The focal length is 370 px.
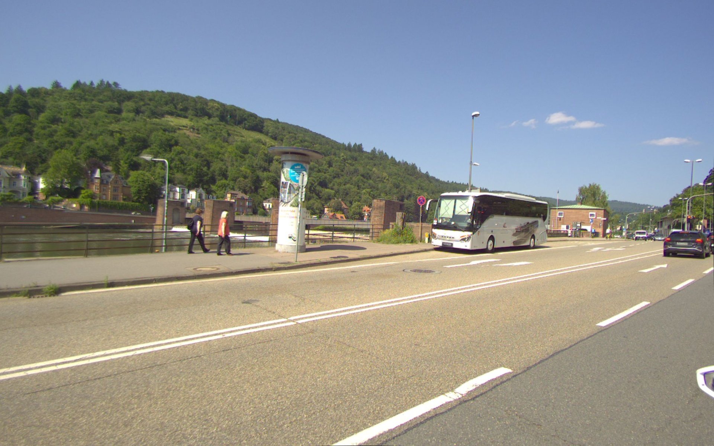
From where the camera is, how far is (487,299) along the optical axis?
7668 mm

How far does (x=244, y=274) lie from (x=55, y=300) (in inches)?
174

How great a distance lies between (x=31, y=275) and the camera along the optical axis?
8602 mm

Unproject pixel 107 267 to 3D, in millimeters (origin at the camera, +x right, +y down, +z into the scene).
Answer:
(-6919, 1086, 10030)

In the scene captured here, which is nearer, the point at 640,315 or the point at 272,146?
the point at 640,315

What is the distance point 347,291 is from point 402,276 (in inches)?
118

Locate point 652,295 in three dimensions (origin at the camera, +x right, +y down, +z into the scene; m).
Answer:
(6.77, 1.55, 8.48)

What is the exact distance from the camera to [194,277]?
10018mm

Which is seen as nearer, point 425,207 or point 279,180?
point 279,180

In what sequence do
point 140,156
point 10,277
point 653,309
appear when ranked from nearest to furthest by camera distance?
point 653,309, point 10,277, point 140,156

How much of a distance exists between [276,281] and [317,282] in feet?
3.46

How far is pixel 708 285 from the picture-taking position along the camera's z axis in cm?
1002

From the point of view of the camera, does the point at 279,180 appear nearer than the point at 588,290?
No

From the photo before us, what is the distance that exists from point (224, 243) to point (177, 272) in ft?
12.4

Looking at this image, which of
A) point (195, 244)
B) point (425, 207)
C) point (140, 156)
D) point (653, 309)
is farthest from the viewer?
point (425, 207)

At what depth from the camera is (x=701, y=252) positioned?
73.3 ft

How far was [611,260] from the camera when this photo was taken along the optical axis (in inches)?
664

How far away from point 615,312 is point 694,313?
152cm

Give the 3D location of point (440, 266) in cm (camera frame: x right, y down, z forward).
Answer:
(292, 142, 1329)

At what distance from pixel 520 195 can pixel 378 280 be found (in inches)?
748

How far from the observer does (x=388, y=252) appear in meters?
17.5

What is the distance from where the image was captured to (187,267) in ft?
35.1

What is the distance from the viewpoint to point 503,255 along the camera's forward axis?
1824 cm
